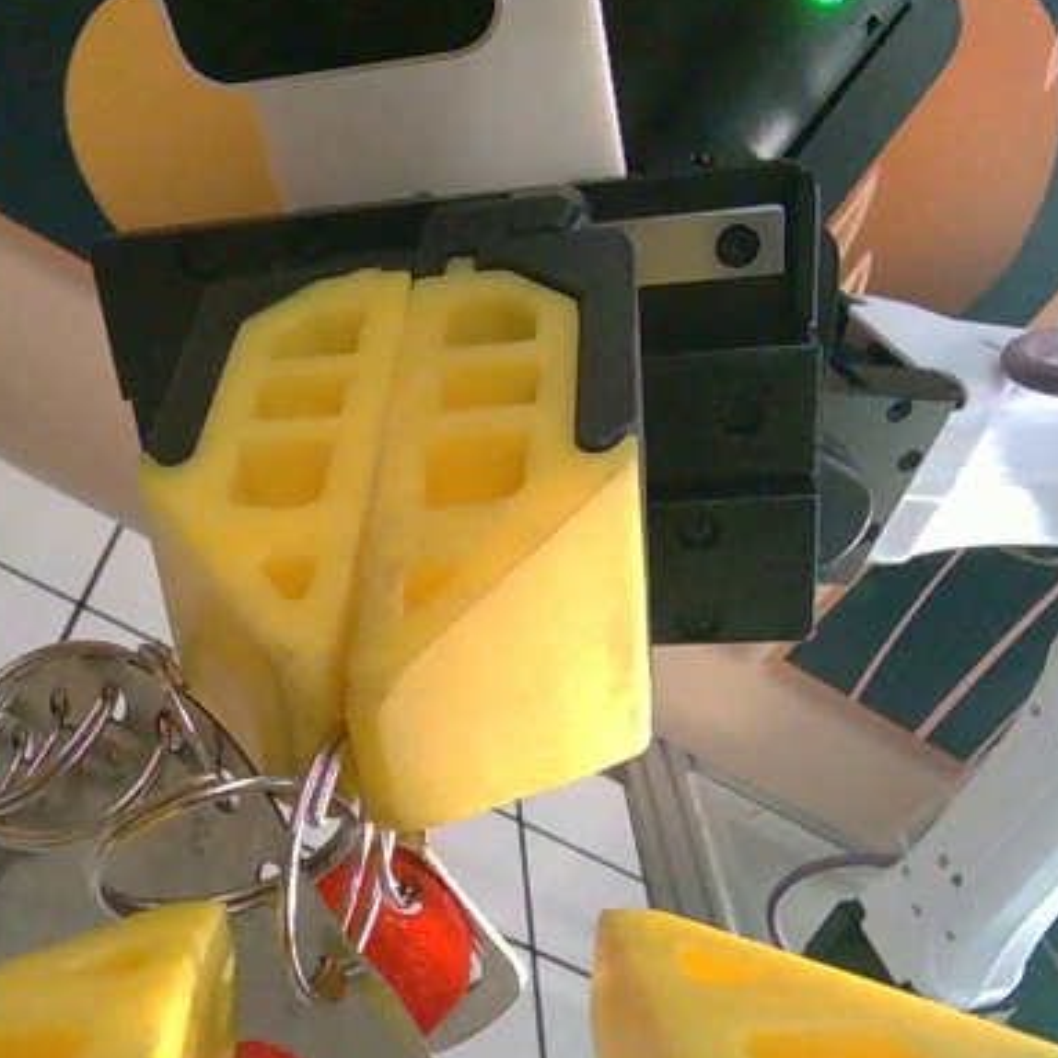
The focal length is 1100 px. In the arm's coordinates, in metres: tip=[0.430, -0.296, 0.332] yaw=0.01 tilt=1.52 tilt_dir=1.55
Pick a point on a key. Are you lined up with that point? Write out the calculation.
Key: at (432, 965)
Where the gripper would land if lowered vertically: (397, 978)
Gap right in the picture: about 0.007 m
Gap up in the picture: about 0.008 m
Picture right, in the arm's axes = (cos(yaw), sin(yaw)) = (cos(0.01), sin(0.01)) = (1.000, 0.010)
Picture up, in the arm's axes = (-sin(yaw), cos(yaw)) = (-0.010, 1.000)
Move = gap right * picture right + gap up * picture up = 0.007 * (1.000, 0.010) + 0.008 * (-0.010, 1.000) = (0.007, 0.008) m
Target = tip + move = (0.430, -0.296) + (0.007, 0.008) = (0.437, -0.288) m
Length of the move = sqrt(0.007^2 + 0.008^2) = 0.011 m
Lined up (within 0.02 m)? 0.011 < 0.02, so yes
